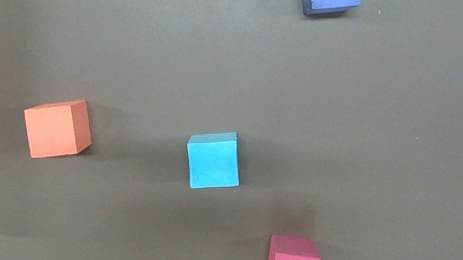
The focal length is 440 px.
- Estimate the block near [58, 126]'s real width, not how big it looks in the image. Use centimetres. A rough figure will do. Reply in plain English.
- The block near [58, 126] is approximately 8 cm in width.
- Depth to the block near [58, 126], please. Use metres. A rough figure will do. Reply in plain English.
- Relative to the camera, the block near [58, 126] sits at a depth of 0.54 m.
